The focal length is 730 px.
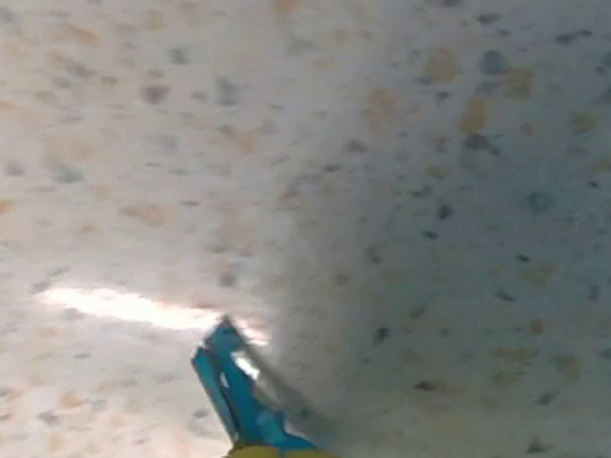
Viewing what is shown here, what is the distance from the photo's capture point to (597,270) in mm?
89

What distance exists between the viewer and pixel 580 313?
91 mm

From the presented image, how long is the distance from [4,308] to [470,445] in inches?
2.83

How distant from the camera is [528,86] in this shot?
8.5 centimetres

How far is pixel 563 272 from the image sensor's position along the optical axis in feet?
0.296

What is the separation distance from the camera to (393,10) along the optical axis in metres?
0.086

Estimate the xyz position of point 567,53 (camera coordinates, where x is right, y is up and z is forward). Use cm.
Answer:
(3.0, 2.0, 8.3)

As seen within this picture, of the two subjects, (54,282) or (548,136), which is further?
(54,282)

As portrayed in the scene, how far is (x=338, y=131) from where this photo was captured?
0.092 m

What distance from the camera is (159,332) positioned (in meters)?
0.106

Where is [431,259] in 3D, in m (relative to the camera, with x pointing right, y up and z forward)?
(0.016, -0.004, 0.094)

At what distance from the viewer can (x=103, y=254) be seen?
10.4cm

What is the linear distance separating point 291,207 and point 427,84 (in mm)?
23

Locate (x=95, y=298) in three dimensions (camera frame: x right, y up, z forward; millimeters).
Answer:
(-31, -10, 107)

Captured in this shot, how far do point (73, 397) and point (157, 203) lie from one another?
0.036m

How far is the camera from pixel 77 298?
0.353 ft

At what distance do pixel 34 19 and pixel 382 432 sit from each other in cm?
7.4
